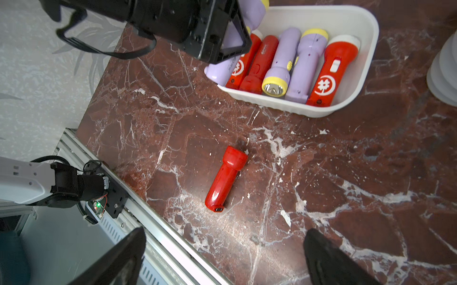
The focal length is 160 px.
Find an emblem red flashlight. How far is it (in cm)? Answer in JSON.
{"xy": [235, 157], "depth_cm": 29.7}
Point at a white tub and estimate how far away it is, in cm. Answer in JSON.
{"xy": [341, 20], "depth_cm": 26.2}
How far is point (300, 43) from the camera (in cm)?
29.3
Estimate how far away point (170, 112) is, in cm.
42.7
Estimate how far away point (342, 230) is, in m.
0.255
